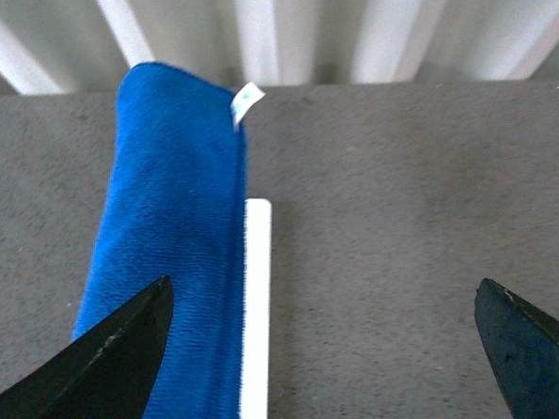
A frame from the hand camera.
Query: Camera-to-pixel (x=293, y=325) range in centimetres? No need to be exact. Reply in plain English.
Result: The distance between the lens and pixel (x=293, y=325) is 35 cm.
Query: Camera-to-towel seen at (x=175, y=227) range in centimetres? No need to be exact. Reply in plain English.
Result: The distance between the lens and the towel seen at (x=175, y=227) is 23 cm.
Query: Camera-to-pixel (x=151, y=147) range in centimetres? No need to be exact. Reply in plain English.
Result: The distance between the lens and pixel (x=151, y=147) is 26 cm.
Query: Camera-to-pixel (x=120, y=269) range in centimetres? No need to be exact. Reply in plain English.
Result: The distance between the lens and pixel (x=120, y=269) is 21 cm.
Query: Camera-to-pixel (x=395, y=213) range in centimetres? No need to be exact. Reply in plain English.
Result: The distance between the lens and pixel (x=395, y=213) is 41 cm.
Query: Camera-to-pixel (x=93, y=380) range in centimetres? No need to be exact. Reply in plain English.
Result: The distance between the lens and pixel (x=93, y=380) is 7 cm.
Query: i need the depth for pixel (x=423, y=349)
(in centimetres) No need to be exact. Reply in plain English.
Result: The depth of pixel (x=423, y=349) is 34 cm.
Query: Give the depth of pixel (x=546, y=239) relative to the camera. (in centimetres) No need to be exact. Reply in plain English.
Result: The photo places pixel (x=546, y=239) at a depth of 39 cm.
